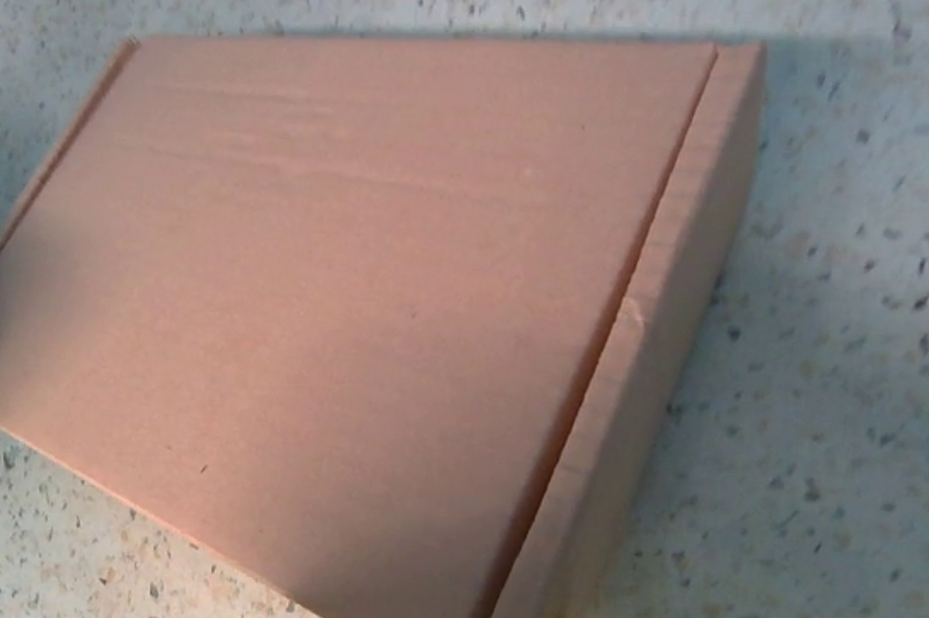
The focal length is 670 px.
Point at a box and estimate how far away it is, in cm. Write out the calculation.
Location: (351, 305)
Edge pixels: (218, 551), (483, 39)
Apparent size = √((483 - 218)² + (551 - 39)²) = 577 px
Real size ≈ 9.9 cm
Depth = focal length · real size / apparent size = 670 · 9.9 / 577 = 11.5 cm
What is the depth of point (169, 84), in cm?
15.5
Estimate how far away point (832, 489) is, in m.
0.114
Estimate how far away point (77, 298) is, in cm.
13.7
